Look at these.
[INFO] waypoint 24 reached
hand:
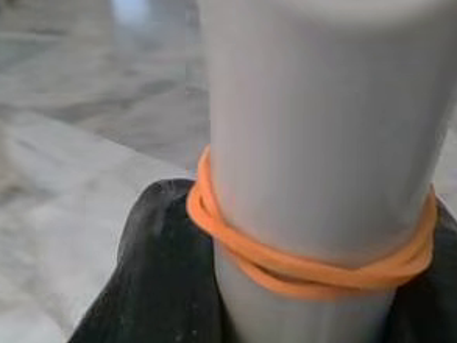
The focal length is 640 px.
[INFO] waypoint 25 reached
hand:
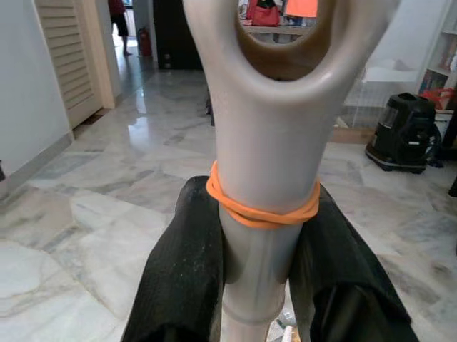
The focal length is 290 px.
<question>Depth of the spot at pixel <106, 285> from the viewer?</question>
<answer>About 101.4 centimetres from the camera.</answer>
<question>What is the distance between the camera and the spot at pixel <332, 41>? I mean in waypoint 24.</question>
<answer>The depth is 7.1 centimetres.</answer>
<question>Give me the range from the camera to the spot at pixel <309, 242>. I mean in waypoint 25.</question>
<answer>I'd estimate 7.3 centimetres.</answer>
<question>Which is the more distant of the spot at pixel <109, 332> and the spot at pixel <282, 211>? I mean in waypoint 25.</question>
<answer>The spot at pixel <109, 332>.</answer>
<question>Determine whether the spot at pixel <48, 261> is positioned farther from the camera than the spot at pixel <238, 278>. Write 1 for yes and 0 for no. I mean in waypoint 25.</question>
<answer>1</answer>
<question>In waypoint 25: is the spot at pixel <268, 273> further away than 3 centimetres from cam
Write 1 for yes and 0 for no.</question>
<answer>1</answer>
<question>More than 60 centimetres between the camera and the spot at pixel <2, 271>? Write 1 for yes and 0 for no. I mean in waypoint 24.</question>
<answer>1</answer>
